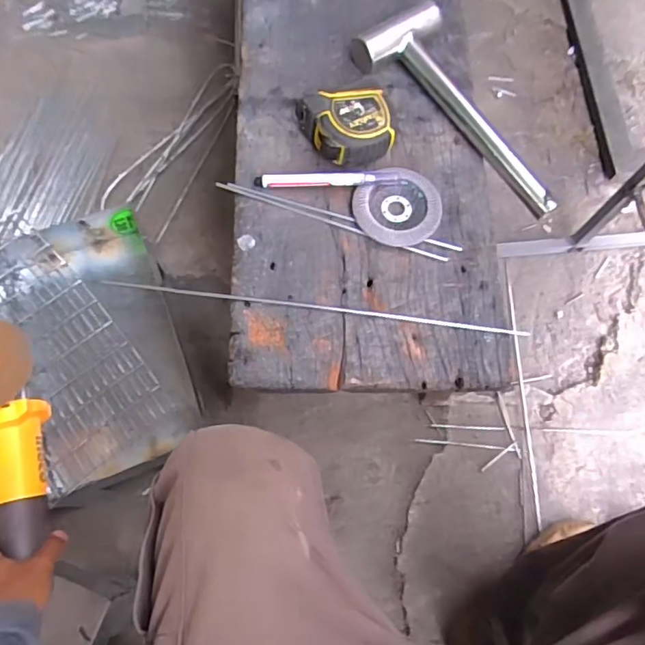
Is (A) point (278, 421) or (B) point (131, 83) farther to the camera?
(B) point (131, 83)

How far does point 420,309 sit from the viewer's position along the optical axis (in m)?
0.458

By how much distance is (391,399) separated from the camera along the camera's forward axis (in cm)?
83.1

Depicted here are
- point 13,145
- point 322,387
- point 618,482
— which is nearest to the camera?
point 322,387

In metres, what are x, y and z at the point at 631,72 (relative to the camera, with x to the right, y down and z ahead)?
(0.646, -0.521, 1.066)

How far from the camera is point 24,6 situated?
106.7 cm

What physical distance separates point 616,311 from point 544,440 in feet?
0.910

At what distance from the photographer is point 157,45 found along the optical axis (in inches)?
42.04

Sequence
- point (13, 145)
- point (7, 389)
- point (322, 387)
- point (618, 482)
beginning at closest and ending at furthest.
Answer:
point (322, 387) → point (7, 389) → point (618, 482) → point (13, 145)

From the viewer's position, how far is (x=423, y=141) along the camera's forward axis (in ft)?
1.694

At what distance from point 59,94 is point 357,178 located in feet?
2.731

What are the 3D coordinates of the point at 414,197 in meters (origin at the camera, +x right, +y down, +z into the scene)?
(0.089, -0.120, 0.492)

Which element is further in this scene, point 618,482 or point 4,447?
point 618,482

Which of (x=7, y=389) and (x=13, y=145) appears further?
(x=13, y=145)

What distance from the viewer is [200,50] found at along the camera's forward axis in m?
1.059

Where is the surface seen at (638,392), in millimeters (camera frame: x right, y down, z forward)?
(526, 117, 850)

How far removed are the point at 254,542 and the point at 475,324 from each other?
262mm

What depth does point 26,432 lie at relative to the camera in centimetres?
57.6

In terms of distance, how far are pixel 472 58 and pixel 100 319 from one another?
91.4 centimetres

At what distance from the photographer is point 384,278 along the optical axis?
0.468 metres

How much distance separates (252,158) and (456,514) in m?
0.600

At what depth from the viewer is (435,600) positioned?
29.04 inches

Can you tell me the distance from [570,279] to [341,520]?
1.898 ft
